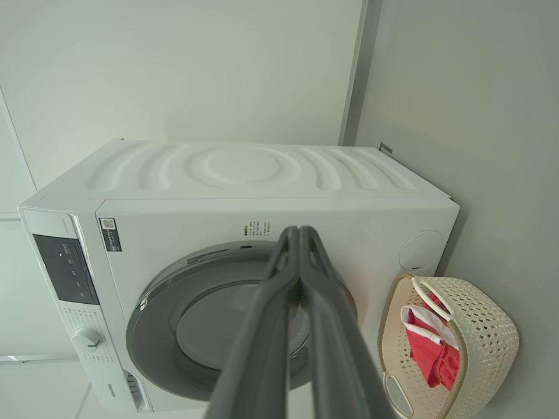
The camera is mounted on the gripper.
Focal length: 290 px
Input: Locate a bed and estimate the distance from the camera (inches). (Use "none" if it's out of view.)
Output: none
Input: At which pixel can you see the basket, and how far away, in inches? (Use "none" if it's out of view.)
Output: (487, 343), 16.2 in
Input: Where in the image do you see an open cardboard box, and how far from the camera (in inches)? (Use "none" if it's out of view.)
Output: none
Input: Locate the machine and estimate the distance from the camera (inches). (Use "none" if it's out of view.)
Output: (243, 175), 26.1 in
